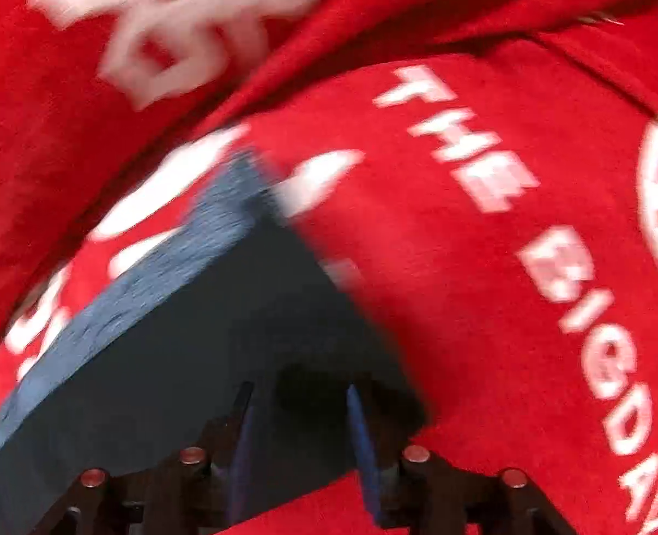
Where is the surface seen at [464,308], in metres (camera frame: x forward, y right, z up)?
(0.137, 0.059, -0.017)

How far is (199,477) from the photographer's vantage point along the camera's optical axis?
66mm

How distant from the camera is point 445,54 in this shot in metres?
0.18

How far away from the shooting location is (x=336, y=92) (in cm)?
18.5

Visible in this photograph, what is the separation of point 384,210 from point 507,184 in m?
0.07

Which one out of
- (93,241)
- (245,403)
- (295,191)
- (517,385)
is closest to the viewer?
(245,403)

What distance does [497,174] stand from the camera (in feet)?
0.51

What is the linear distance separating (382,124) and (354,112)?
0.060 ft

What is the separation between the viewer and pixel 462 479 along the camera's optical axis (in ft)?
0.21

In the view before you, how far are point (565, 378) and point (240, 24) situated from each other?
23.4cm

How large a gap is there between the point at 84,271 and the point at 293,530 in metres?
0.23

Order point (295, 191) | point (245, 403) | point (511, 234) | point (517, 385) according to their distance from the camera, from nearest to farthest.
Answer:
1. point (245, 403)
2. point (517, 385)
3. point (511, 234)
4. point (295, 191)

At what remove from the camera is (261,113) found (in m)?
0.20

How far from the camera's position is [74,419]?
158 millimetres

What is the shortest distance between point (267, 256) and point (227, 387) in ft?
0.21

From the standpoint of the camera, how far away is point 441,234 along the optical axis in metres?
0.15

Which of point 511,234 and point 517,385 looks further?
point 511,234

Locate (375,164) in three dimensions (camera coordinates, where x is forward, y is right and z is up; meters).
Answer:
(0.167, 0.024, 0.053)

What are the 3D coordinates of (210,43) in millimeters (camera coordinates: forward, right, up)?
(141, -59, 122)

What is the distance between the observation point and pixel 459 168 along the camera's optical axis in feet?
0.52

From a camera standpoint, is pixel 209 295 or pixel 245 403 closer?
pixel 245 403

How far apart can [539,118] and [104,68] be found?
0.24 m
